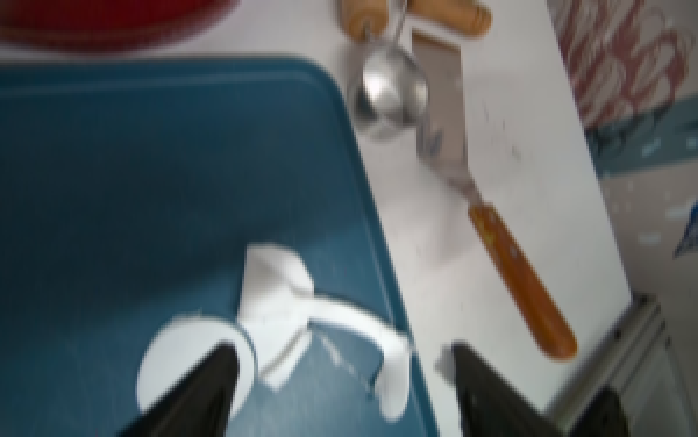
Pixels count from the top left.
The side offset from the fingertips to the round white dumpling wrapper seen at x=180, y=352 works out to 100 mm left.
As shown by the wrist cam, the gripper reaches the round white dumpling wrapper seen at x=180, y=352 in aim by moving down.
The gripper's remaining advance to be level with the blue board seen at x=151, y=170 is 89 mm.
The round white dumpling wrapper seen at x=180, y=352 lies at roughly 149 mm from the camera.
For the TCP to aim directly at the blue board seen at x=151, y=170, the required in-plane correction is 123 mm left and 41 mm up.
